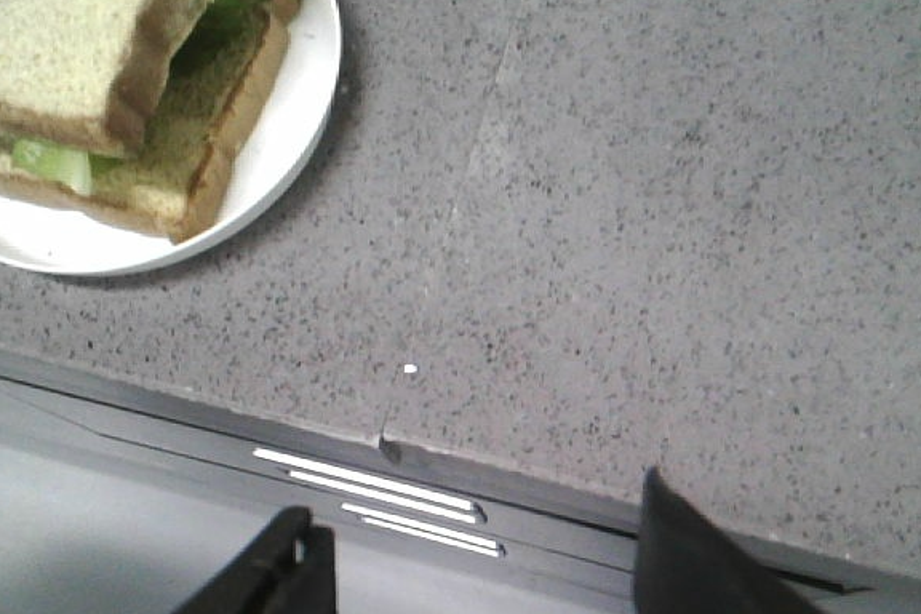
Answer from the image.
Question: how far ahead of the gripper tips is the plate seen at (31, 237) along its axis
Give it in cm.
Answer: Still 21 centimetres.

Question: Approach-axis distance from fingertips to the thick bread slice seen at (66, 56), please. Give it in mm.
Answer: Something like 184 millimetres.

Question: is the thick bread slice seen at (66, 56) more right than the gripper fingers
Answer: No.

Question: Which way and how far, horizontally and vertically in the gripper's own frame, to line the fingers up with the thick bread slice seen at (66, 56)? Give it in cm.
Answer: It's 14 centimetres to the left and 7 centimetres up.

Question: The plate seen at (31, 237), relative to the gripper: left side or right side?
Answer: I'd say left.

